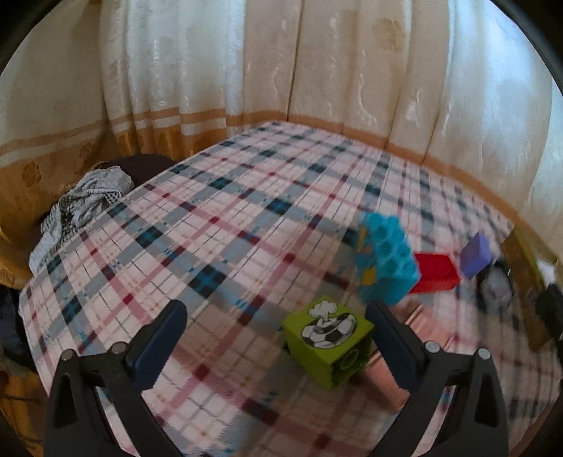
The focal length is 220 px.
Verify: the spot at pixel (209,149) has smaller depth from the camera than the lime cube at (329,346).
No
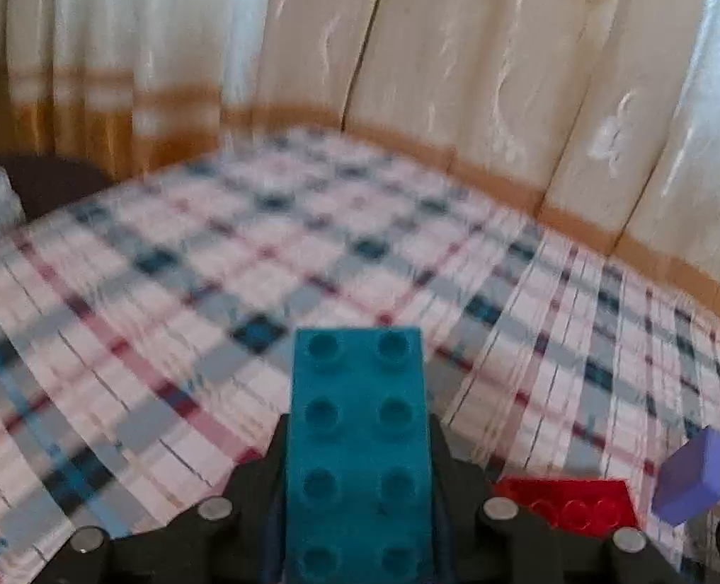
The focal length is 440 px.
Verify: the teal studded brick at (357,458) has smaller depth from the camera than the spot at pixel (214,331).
Yes
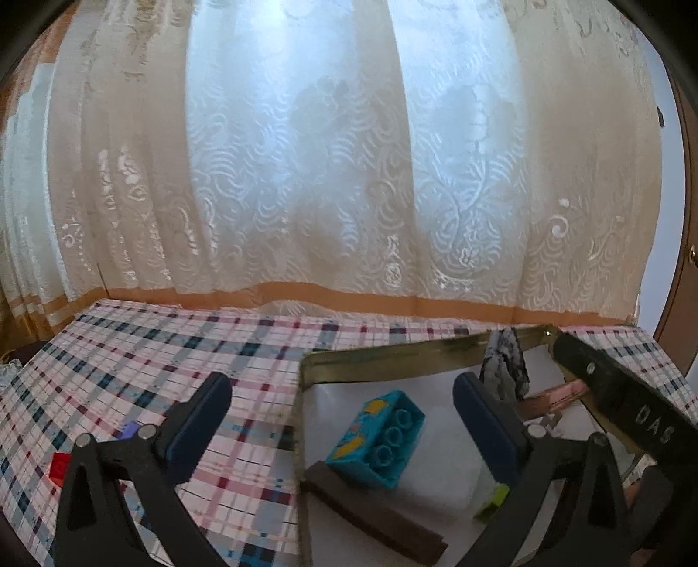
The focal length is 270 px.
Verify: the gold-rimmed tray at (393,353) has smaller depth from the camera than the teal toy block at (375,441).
No
